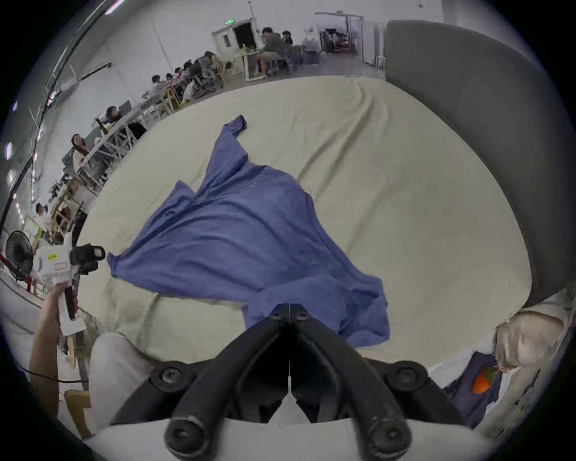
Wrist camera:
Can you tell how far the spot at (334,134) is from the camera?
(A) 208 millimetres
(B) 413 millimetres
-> B
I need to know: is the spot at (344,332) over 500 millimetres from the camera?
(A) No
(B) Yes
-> A
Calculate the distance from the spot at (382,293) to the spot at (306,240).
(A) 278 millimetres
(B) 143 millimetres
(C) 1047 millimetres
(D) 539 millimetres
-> B
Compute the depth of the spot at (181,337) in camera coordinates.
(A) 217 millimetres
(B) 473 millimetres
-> A
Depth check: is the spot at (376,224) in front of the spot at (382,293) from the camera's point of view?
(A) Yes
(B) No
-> B
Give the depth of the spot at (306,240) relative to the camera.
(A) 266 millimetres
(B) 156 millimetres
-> A
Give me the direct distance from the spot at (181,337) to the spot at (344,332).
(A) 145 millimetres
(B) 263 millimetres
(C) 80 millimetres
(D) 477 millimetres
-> B
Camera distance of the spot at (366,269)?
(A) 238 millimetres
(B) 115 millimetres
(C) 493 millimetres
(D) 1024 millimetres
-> A
